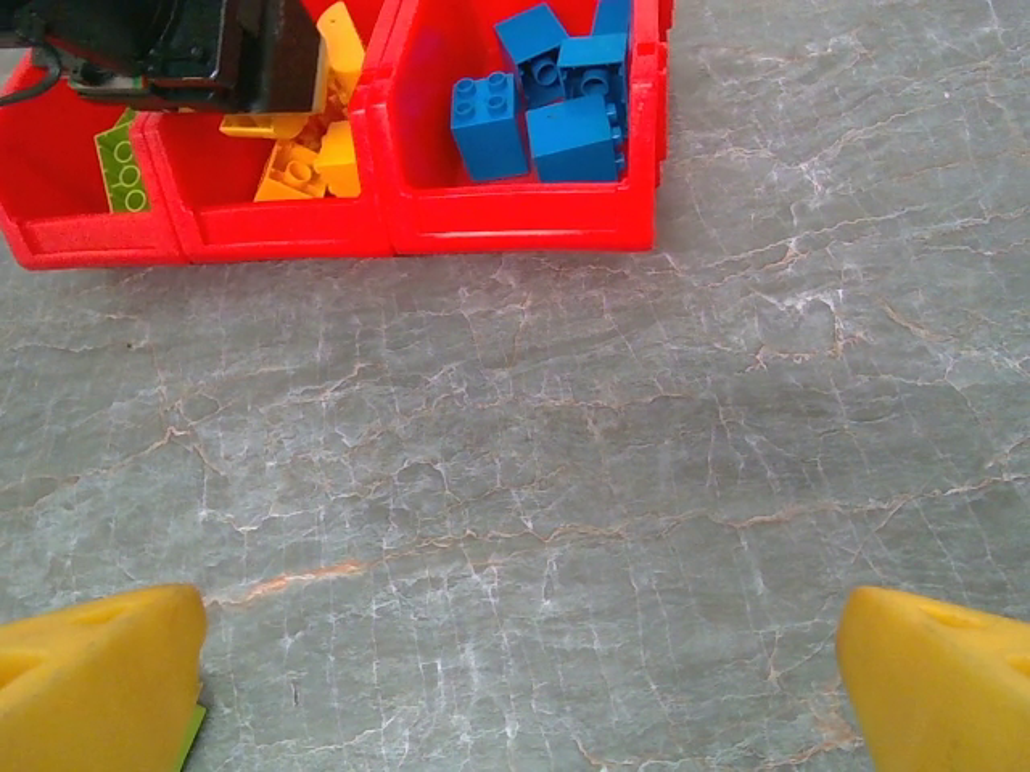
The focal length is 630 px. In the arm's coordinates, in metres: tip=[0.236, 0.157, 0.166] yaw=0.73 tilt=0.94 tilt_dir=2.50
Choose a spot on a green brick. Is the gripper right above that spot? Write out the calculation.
Green brick: pixel (121, 161)
Where the gripper would land: (636, 661)
Error right in the image ≈ -0.271 m
Error up in the image ≈ 0.270 m
Image right, in the arm's axes = (cos(yaw), sin(yaw)) = (cos(0.73), sin(0.73)) = (0.745, 0.667)
Image up, in the arm's axes = (-sin(yaw), cos(yaw)) = (-0.667, 0.745)
Move = error right · image right + error up · image up = -0.271 · (0.745, 0.667) + 0.270 · (-0.667, 0.745) = (-0.382, 0.020) m
New position = tip + move = (0.236, 0.157) + (-0.382, 0.020) = (-0.146, 0.177) m
Length of the move = √((-0.382)² + 0.020²) = 0.383 m
Lined up (within 0.02 m)? 0.383 ≥ 0.02, so no
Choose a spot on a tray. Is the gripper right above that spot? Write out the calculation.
Tray: pixel (515, 225)
Where the gripper would land: (636, 661)
Error right in the image ≈ -0.033 m
Error up in the image ≈ 0.173 m
Image right, in the arm's axes = (cos(yaw), sin(yaw)) = (cos(0.73), sin(0.73)) = (0.745, 0.667)
Image up, in the arm's axes = (-sin(yaw), cos(yaw)) = (-0.667, 0.745)
Move = error right · image right + error up · image up = -0.033 · (0.745, 0.667) + 0.173 · (-0.667, 0.745) = (-0.140, 0.107) m
New position = tip + move = (0.236, 0.157) + (-0.140, 0.107) = (0.096, 0.264) m
Length of the move = √((-0.140)² + 0.107²) = 0.176 m
Lined up (within 0.02 m)? 0.176 ≥ 0.02, so no
